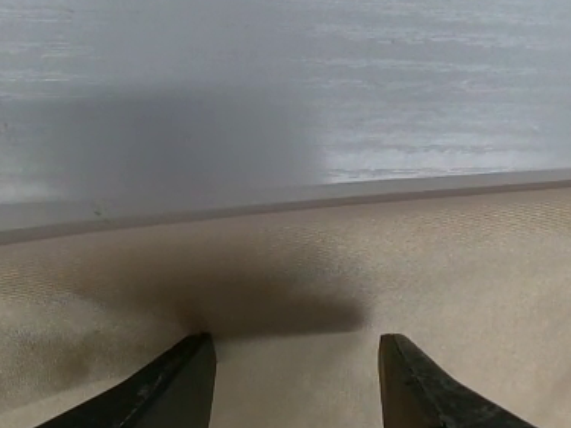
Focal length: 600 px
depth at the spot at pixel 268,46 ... 123 mm.
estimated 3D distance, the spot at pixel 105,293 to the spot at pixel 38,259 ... 16 mm.
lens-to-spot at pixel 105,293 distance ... 139 mm.
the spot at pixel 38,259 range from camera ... 132 mm.
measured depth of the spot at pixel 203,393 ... 134 mm.
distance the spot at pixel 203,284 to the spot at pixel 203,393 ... 26 mm.
